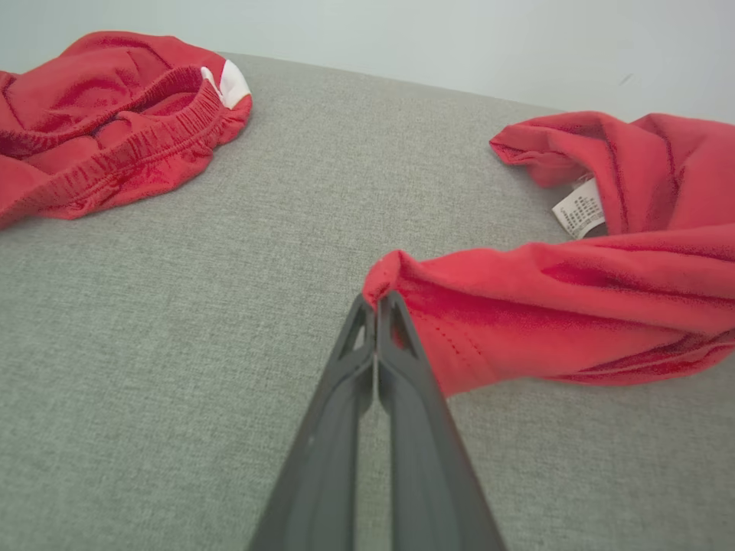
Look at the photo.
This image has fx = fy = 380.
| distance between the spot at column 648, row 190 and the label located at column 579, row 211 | 0.036m |
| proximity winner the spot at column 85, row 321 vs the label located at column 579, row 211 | the spot at column 85, row 321 |
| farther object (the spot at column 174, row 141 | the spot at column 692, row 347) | the spot at column 174, row 141 |
